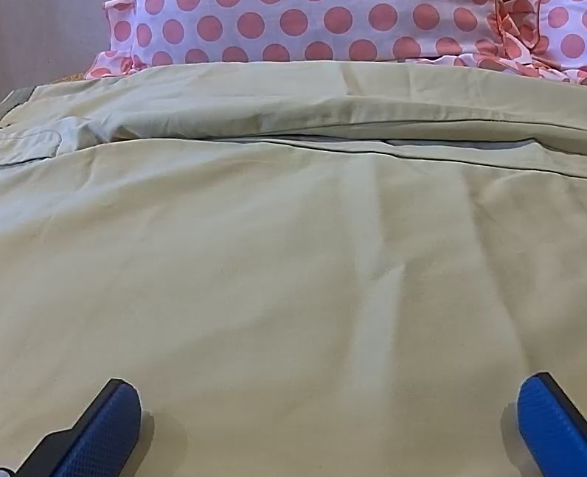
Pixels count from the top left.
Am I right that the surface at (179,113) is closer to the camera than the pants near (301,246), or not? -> No.
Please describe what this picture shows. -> A large piece of khaki-colored cloth, which looks like a garment with seams and folds, fills most of the view. Behind it is pink fabric with darker polka dots, and a bit of gray wall shows at the top left. Two blue and black gripper fingertips poke in from the bottom corners.
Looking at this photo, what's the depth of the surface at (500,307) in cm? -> 14.0 cm.
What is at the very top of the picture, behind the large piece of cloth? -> pink polka-dot fabric
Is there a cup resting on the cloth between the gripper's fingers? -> No, there is only bare cloth between the fingers.
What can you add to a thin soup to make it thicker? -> a cornstarch slurry
